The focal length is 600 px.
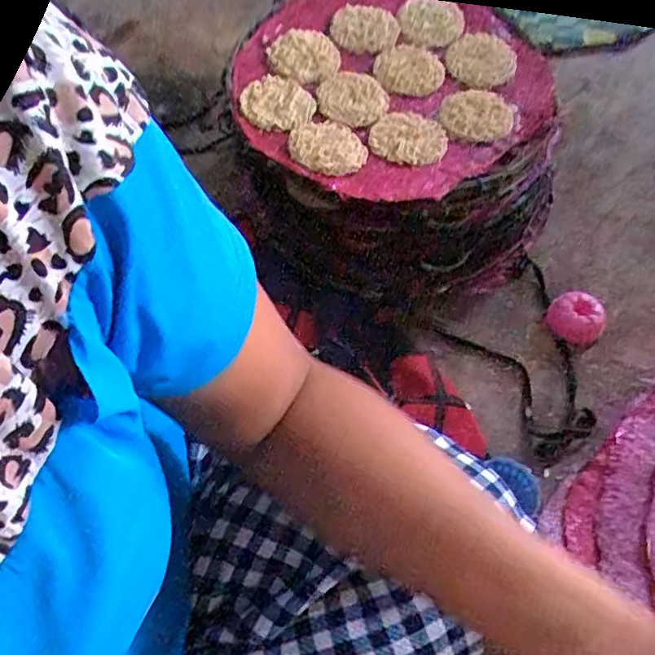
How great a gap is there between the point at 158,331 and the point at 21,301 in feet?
0.190

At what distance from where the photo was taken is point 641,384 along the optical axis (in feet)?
2.047

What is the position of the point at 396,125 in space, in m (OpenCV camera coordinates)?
(0.070, -0.206, 0.611)

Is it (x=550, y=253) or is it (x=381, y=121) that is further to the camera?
(x=550, y=253)

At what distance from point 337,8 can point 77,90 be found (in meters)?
0.573

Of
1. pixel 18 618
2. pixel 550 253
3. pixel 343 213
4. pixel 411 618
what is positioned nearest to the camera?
pixel 18 618

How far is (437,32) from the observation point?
2.253 ft

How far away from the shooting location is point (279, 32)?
2.094ft

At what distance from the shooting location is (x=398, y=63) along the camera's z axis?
653 millimetres

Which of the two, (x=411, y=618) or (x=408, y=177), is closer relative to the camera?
(x=411, y=618)

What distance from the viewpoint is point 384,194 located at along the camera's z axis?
540 millimetres

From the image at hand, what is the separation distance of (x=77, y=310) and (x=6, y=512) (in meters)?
0.075

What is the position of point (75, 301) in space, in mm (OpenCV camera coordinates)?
(-84, -9, 201)

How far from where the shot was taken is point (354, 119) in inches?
24.23

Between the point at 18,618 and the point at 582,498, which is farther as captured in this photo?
the point at 582,498

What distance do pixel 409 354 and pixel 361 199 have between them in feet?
0.656

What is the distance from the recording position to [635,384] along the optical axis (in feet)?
2.049

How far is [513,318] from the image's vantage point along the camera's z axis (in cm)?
68.5

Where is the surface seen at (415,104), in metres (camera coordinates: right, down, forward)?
(0.093, -0.235, 0.636)

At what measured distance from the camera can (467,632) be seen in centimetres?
37.3

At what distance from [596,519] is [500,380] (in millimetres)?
159

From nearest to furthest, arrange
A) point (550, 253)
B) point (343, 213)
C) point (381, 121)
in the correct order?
point (343, 213)
point (381, 121)
point (550, 253)

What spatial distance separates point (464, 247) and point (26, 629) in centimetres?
53.7
